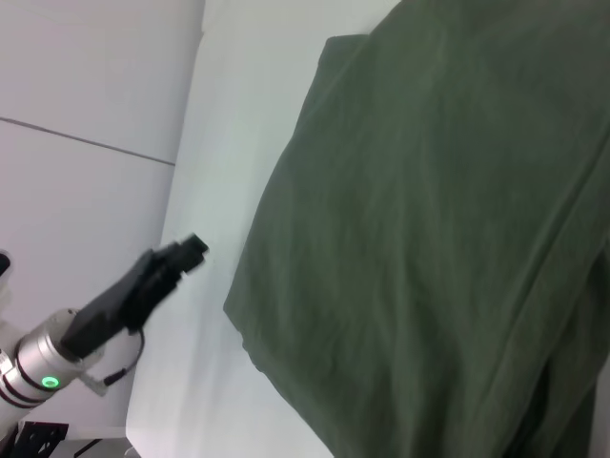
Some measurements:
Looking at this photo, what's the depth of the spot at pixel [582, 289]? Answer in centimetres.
The camera is 19.9 centimetres from the spot at pixel [582, 289].
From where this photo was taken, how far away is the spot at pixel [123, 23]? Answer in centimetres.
Estimated at 89.5 centimetres.
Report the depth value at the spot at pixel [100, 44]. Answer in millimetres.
About 880 millimetres.
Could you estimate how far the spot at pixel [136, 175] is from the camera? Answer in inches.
Roughly 35.4 inches.
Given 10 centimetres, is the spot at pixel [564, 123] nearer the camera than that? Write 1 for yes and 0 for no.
0
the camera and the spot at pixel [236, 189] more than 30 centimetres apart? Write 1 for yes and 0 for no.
1
